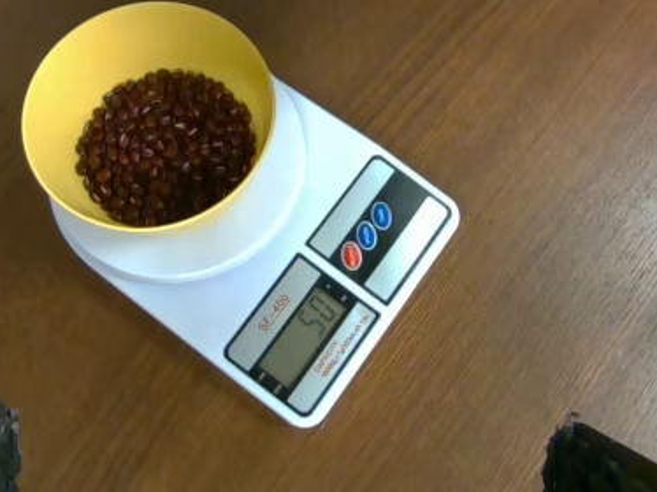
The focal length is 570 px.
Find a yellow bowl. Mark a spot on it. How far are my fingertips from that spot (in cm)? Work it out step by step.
Where the fingertips would meet: pixel (285, 448), depth ≈ 9.5 cm
Yellow bowl: pixel (151, 36), depth ≈ 29.9 cm
Forward = object depth − fingertip depth = 29.9 − 9.5 = 20.4 cm
Right of the fingertips ≈ -7.2 cm
Down from the fingertips ≈ -14.4 cm
Total distance = √(forward² + right² + down²) = √(20.4² + (-7.2)² + (-14.4)²) = 26.0 cm
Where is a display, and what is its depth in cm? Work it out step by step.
Position in the image: (315, 322)
Edge pixels: (272, 376), (333, 297)
Span in the image = √((333 − 272)² + (376 − 297)²) = 100 px
Actual span ≈ 5.3 cm
Distance from the camera = focal length × actual span / span in the image = 570 × 5.3 / 100 = 30.2 cm
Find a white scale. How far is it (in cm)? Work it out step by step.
Position in the image: (280, 282)
Edge pixels: (173, 331), (337, 118)
Span in the image = √((337 − 173)² + (331 − 118)²) = 269 px
Actual span ≈ 15.2 cm
Distance from the camera = focal length × actual span / span in the image = 570 × 15.2 / 269 = 32.2 cm
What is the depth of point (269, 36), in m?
0.378
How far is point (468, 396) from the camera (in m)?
0.311
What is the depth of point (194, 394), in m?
0.313
